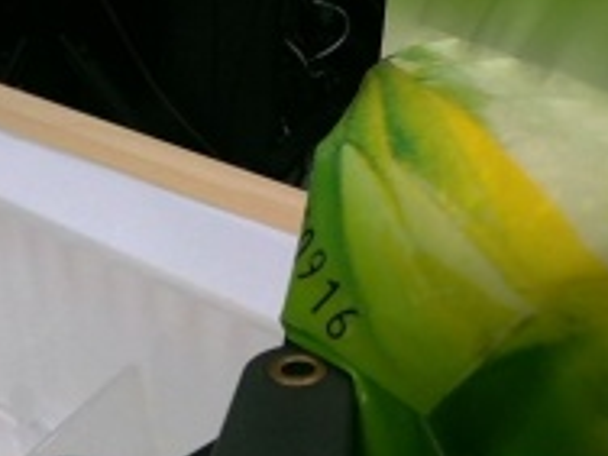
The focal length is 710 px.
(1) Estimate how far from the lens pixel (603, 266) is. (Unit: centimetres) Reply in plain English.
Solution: Looking through the camera, pixel (603, 266) is about 5.8 centimetres away.
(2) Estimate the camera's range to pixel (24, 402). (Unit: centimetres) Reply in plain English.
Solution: Relative to the camera, pixel (24, 402) sits at a depth of 25.6 centimetres.
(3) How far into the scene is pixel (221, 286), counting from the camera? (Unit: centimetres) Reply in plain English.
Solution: The depth of pixel (221, 286) is 32.1 centimetres.
